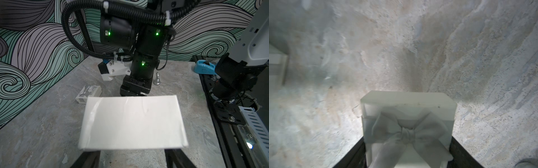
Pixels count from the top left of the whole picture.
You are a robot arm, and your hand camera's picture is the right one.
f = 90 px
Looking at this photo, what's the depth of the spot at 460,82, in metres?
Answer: 0.136 metres
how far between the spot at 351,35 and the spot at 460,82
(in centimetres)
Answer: 17.9 centimetres
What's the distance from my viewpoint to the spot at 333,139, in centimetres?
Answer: 19.2 centimetres
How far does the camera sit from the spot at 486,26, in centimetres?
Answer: 12.0 centimetres
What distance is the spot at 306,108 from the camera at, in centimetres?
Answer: 19.1 centimetres
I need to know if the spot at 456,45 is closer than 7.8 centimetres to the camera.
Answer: nope
